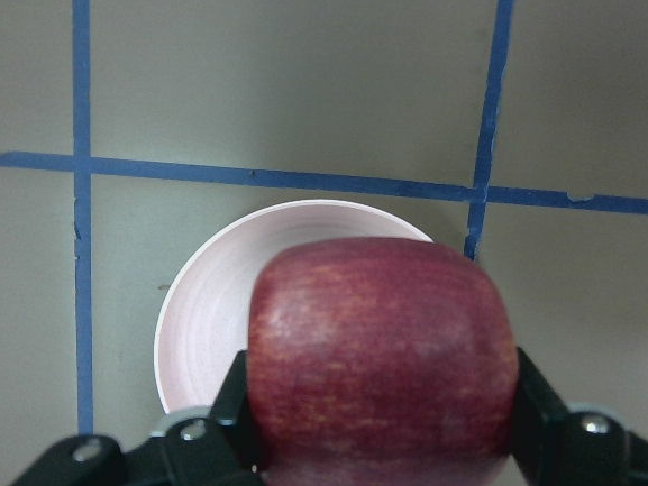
| the surface at (204, 256) → the surface at (573, 190) length | 225 mm |
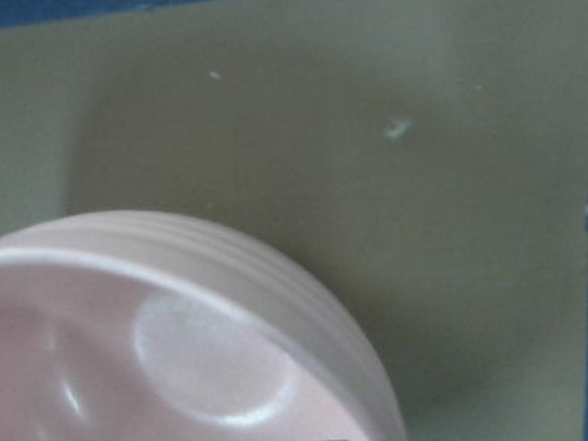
| the surface at (95, 54) → the surface at (584, 89) length | 104 mm |
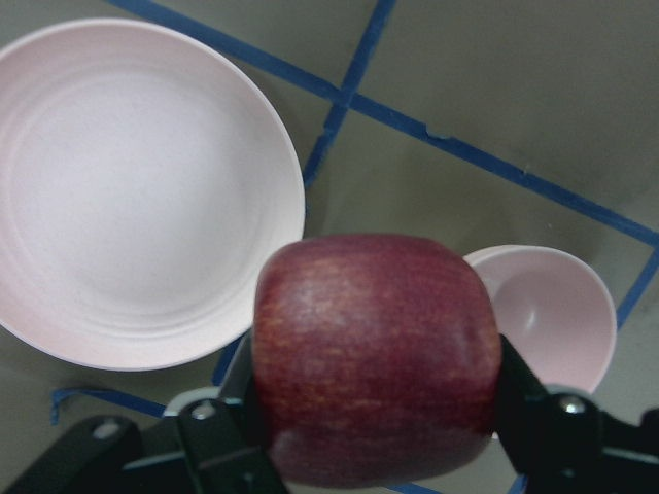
| the surface at (75, 197) → the surface at (402, 275) length | 234 mm |
